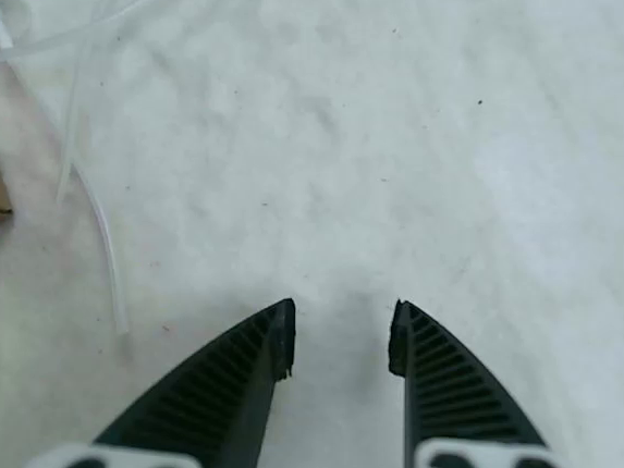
the point at (13, 329) depth estimate: 18.6 cm.
camera-to-point at (445, 288) distance: 18.8 cm.
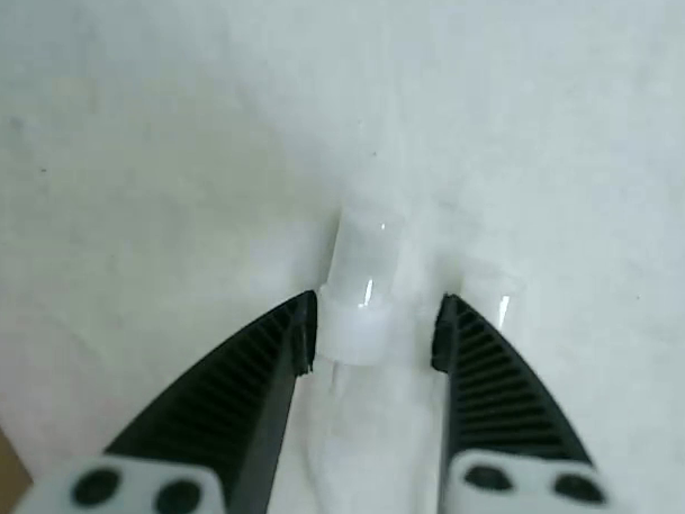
the point at (131, 7) depth estimate: 13.1 cm.
camera-to-point at (535, 82) distance: 13.4 cm.
